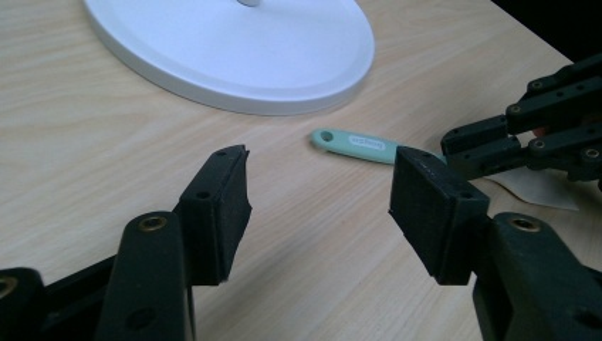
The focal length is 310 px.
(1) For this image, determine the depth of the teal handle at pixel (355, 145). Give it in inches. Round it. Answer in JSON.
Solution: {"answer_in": 7}
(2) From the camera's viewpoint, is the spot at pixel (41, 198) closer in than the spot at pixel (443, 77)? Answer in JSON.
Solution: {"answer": true}
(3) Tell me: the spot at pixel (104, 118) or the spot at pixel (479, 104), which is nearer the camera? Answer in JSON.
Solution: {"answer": "spot at pixel (104, 118)"}
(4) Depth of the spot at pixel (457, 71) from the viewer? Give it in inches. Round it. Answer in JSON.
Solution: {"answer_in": 12}
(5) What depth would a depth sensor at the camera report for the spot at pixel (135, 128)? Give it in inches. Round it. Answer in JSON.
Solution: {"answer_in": 6}
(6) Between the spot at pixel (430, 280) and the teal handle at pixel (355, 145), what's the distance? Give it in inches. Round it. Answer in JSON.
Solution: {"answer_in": 3}
